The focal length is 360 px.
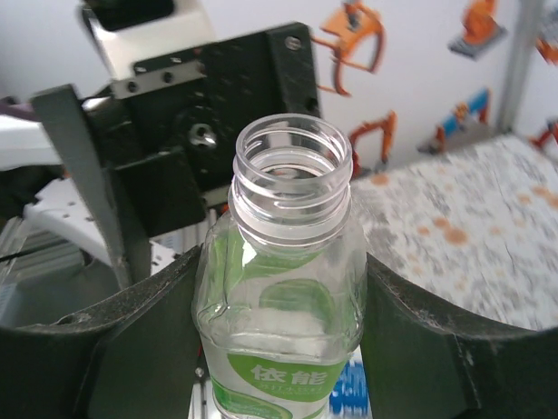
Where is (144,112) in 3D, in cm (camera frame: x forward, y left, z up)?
(19.8, 7.4, 5.4)

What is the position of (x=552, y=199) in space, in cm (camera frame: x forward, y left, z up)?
(64.9, -50.7, 1.9)

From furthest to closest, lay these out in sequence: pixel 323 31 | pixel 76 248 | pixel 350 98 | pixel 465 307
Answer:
1. pixel 76 248
2. pixel 350 98
3. pixel 323 31
4. pixel 465 307

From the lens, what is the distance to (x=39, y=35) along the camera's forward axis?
58.4 centimetres

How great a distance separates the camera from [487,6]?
2.246 ft

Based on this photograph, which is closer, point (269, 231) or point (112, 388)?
point (112, 388)

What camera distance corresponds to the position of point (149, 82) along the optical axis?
0.191 metres

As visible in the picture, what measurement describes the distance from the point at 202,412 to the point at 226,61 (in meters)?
0.494

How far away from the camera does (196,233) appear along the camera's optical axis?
77.9cm

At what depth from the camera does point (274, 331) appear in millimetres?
100

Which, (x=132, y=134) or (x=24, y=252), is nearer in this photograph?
(x=132, y=134)

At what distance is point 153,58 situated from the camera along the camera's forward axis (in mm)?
194

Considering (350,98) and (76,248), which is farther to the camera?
(76,248)

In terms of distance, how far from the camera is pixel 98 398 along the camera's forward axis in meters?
0.065

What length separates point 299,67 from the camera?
0.185 meters

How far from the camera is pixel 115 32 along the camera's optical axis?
0.192 metres

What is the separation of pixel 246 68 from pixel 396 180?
65.2 centimetres

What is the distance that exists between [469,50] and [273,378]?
0.838 m

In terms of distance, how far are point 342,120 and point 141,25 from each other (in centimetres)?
63.5

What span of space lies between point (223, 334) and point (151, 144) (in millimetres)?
140

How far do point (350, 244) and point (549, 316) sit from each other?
54.7 centimetres

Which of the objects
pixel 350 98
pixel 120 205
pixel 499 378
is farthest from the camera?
pixel 350 98

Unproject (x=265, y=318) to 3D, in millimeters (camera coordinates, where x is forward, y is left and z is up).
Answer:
(100, 4, -30)
